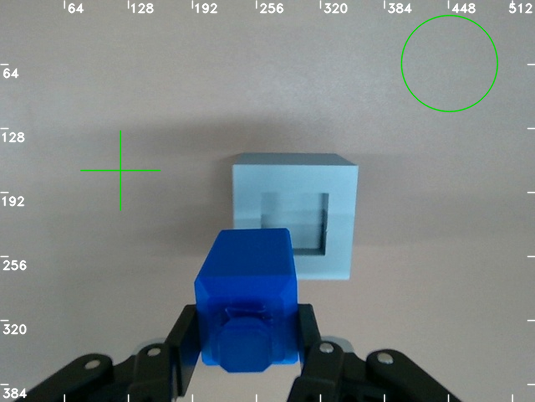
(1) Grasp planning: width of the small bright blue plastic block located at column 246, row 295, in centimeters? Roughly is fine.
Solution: 4
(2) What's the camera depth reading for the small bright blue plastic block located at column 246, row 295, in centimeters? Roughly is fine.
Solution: 14
